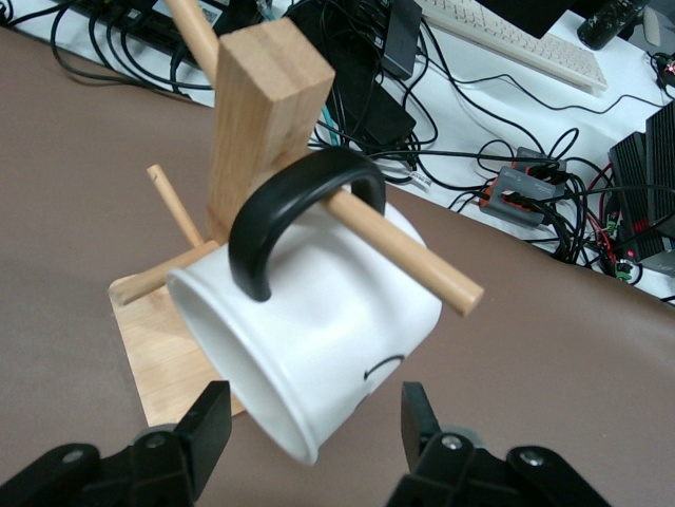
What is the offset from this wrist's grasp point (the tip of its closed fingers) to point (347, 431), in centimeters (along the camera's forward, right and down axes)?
(25.1, 1.7, 11.4)

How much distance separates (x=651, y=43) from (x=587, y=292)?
51.37 inches

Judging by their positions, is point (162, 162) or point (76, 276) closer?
point (76, 276)

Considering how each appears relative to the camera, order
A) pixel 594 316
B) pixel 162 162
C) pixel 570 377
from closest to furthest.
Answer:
pixel 162 162, pixel 570 377, pixel 594 316

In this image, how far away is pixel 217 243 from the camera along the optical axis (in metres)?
0.23

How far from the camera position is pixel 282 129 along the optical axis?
0.413 ft

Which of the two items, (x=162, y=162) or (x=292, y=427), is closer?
(x=292, y=427)

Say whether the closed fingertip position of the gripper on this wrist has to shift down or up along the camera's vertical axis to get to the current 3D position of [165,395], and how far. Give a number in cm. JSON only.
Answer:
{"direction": "down", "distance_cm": 6.2}

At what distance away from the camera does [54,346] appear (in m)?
0.36

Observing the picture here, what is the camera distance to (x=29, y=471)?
0.322 feet

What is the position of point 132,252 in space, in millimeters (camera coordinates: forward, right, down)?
(419, -215, -5)

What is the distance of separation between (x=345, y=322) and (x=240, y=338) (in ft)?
0.12

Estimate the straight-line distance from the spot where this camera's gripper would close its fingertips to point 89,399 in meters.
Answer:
0.29

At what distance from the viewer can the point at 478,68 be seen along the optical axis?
0.75 metres

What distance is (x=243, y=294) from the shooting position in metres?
0.14

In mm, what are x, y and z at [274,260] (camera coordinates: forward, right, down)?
(146, -24, 1)

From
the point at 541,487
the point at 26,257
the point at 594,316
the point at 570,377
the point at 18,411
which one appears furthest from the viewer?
the point at 594,316

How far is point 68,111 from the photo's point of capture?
1.502 ft

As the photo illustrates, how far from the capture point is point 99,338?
37.8 centimetres

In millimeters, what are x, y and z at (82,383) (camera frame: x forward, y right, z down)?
(359, -229, 112)

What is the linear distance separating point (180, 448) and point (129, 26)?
0.56m

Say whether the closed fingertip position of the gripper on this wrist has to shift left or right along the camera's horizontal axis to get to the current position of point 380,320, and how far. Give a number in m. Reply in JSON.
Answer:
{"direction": "right", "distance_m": 0.025}

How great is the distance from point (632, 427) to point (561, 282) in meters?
0.20

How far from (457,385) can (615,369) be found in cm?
25.8

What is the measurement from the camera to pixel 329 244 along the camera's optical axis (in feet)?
0.50
